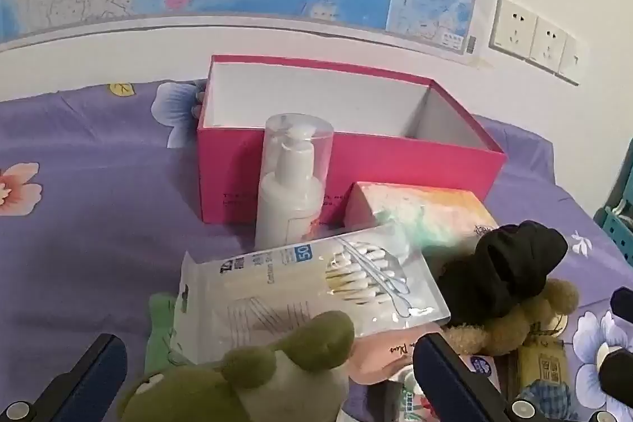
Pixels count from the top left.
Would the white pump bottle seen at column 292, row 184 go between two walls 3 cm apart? No
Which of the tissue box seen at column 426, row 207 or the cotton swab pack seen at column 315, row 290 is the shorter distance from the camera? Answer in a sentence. The nearer to the camera, of the tissue box seen at column 426, row 207 and the cotton swab pack seen at column 315, row 290, is the cotton swab pack.
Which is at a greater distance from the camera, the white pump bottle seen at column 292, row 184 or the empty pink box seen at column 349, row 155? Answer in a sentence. Between the white pump bottle seen at column 292, row 184 and the empty pink box seen at column 349, row 155, the greater distance from the camera belongs to the empty pink box.
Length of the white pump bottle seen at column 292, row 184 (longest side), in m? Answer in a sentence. The longest side of the white pump bottle seen at column 292, row 184 is approximately 0.087 m.
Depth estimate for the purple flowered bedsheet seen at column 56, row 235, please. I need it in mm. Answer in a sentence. The distance from the camera to the purple flowered bedsheet seen at column 56, row 235 is 271 mm.
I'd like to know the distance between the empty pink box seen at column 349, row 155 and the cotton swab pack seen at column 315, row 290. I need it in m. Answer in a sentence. A straight line from the empty pink box seen at column 349, row 155 to the cotton swab pack seen at column 315, row 290 would be 0.121 m long.
